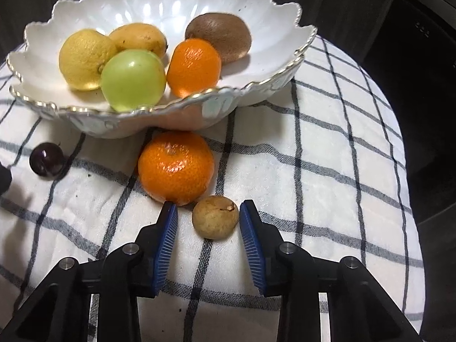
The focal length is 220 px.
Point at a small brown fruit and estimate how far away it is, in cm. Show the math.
Pixel: (214, 217)
Opposite edges: (215, 195), (215, 241)
Apparent size = 241 - 195 = 46 px
Real size ≈ 2.6 cm
Depth = focal length * real size / apparent size = 220 * 2.6 / 46 = 12.4 cm
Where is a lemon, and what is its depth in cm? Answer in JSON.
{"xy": [84, 58], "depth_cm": 13.9}
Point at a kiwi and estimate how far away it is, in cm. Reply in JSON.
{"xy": [221, 31], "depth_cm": 16.9}
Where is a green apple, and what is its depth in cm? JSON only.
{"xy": [133, 79], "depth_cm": 13.4}
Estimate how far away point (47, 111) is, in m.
0.106
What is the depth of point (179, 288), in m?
0.108
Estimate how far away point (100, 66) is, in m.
0.146
